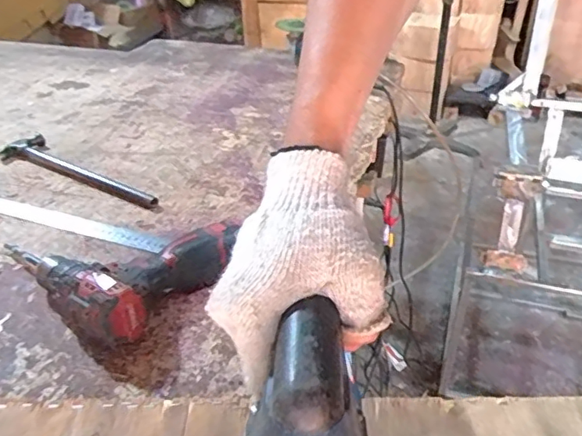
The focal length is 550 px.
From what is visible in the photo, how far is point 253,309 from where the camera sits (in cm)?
28.7

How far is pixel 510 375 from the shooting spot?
1380mm

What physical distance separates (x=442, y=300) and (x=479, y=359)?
0.23 m

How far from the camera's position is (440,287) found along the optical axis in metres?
1.65

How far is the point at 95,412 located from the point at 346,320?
277mm

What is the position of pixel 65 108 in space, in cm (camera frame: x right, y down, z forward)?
(-40.0, -19.5, 99.8)

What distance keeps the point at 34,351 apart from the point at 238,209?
0.963 feet

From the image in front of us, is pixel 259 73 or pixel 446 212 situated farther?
pixel 446 212

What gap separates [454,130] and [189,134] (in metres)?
1.80

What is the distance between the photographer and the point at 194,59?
1208mm

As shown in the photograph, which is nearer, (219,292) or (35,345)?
(219,292)

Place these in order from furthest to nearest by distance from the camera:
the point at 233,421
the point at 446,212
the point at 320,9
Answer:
the point at 446,212
the point at 233,421
the point at 320,9

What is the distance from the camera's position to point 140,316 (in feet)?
1.74

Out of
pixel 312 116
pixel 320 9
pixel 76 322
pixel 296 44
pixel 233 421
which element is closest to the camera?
pixel 312 116

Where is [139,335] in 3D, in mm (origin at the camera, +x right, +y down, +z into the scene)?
(-146, 114, 540)

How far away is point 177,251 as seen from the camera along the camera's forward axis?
0.57m

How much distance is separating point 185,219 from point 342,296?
1.492 feet

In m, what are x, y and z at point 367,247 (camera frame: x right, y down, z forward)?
(0.041, 0.016, 0.294)

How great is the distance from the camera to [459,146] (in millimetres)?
2178

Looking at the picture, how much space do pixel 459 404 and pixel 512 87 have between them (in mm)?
1150

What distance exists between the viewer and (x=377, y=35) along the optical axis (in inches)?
14.25

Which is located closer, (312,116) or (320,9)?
(312,116)

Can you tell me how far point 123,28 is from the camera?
2.38m
